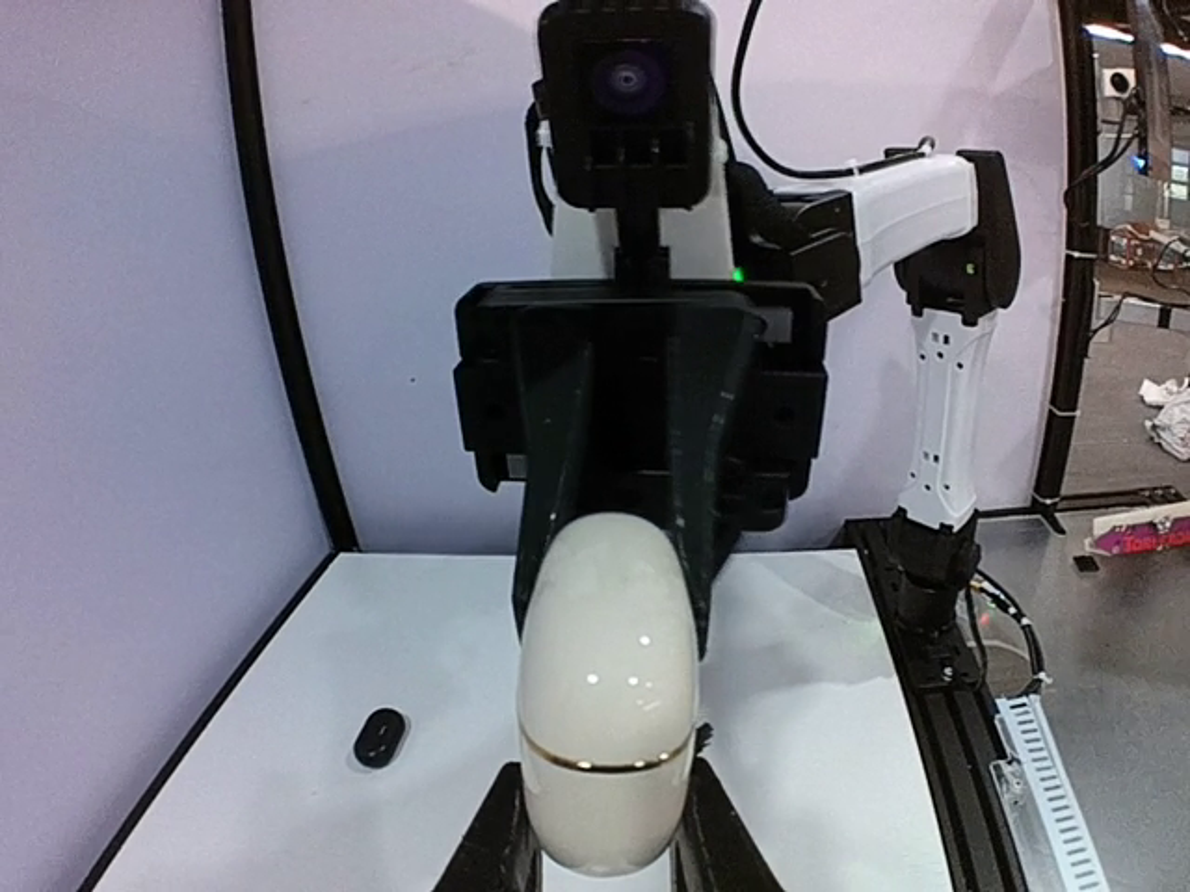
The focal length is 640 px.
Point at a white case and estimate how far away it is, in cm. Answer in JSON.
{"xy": [601, 716], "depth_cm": 7.1}
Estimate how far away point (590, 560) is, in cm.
8.6
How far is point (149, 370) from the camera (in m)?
0.567
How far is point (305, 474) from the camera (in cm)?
86.9
